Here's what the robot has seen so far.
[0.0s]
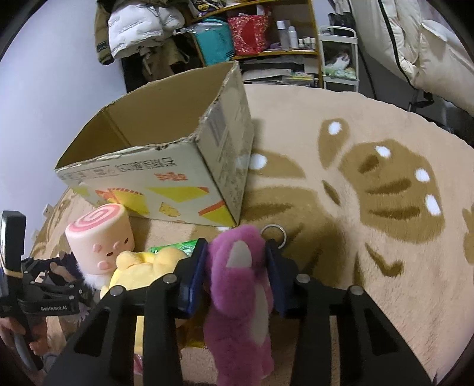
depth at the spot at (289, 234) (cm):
16
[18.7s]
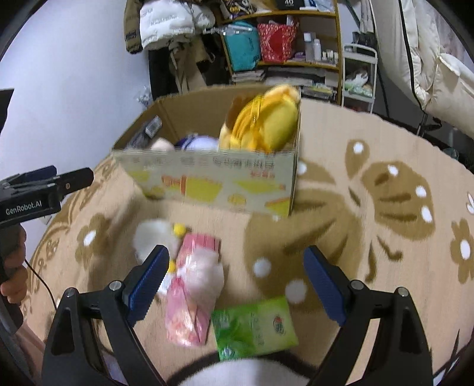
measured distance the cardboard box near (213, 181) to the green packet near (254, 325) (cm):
15
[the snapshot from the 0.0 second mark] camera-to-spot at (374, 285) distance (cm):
11
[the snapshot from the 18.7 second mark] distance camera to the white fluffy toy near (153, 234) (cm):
21
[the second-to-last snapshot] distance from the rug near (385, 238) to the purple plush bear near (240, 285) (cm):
14
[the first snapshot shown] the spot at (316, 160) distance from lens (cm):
20
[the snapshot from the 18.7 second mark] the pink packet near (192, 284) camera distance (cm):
18
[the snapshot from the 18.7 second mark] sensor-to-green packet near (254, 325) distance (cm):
13
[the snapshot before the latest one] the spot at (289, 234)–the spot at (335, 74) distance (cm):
92
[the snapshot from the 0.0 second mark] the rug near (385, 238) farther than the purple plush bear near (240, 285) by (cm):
4
